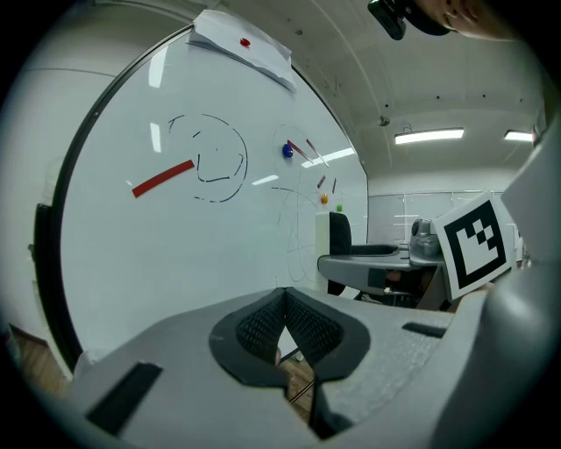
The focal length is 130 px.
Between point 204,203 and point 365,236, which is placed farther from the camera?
point 365,236

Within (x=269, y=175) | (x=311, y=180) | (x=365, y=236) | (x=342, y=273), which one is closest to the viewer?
(x=342, y=273)

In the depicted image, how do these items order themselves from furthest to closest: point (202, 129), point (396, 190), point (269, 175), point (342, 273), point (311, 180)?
point (396, 190) > point (311, 180) > point (269, 175) > point (202, 129) > point (342, 273)

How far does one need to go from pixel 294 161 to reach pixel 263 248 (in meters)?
0.20

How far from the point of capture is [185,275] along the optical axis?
0.454ft

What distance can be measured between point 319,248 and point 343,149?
573 millimetres

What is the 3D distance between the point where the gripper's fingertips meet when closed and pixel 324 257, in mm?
57

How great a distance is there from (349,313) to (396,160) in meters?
3.54

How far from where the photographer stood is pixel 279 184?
0.820ft

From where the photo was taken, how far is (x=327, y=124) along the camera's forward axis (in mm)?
424

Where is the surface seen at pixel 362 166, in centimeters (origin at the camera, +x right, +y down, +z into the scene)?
(56.9, -40.7, 80.6)

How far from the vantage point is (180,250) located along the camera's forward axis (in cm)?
13.6

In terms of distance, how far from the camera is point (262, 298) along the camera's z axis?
88mm

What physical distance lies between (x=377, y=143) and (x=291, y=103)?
2.82 meters

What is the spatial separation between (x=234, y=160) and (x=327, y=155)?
340 millimetres

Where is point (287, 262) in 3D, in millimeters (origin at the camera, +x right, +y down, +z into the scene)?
(11, 80, 267)

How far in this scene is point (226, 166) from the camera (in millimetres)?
176

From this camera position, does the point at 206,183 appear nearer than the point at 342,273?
No

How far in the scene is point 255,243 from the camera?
21.4cm

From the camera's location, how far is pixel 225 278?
0.18 m

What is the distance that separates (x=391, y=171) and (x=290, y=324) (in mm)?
3782

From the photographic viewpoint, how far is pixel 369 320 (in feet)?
0.17

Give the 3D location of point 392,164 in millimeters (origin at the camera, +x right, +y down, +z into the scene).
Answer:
(2496, -1344, 2328)

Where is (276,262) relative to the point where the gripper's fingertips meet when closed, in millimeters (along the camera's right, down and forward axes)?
(-18, 21, 137)

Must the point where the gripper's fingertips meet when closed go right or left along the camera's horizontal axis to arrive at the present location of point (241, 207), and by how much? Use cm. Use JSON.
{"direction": "left", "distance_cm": 6.9}

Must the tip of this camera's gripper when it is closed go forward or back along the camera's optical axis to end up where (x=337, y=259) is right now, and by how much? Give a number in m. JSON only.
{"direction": "forward", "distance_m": 0.023}
